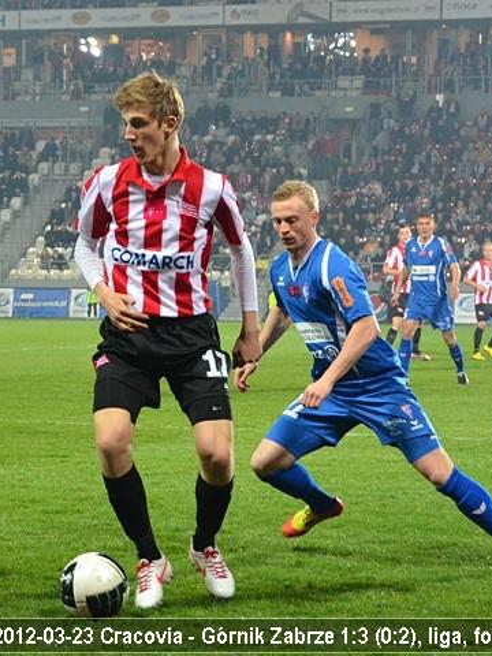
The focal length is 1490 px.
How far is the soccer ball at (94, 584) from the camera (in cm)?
625.0
